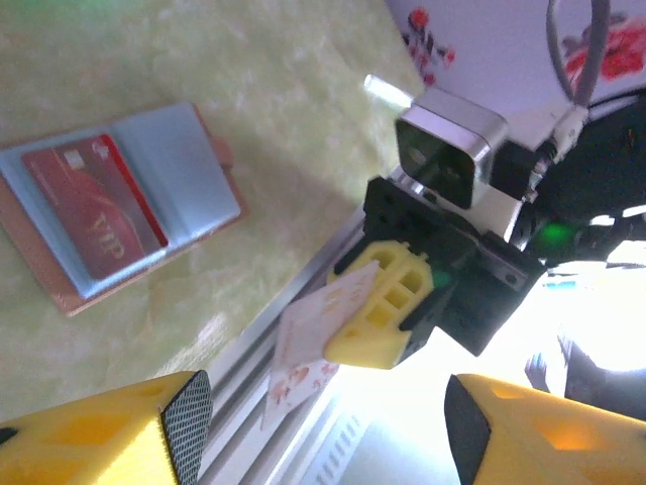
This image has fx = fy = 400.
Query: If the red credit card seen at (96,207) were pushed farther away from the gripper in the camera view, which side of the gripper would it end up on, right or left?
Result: Left.
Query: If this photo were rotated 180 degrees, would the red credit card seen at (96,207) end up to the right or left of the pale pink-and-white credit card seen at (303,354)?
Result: Right.
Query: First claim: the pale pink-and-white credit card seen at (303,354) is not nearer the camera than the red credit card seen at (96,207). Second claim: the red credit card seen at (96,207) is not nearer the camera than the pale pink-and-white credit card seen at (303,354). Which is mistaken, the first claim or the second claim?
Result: The first claim.
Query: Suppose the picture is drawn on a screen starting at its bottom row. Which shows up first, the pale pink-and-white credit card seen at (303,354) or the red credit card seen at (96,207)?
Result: The pale pink-and-white credit card.
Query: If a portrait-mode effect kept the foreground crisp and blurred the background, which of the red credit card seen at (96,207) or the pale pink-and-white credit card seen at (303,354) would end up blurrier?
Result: The red credit card.
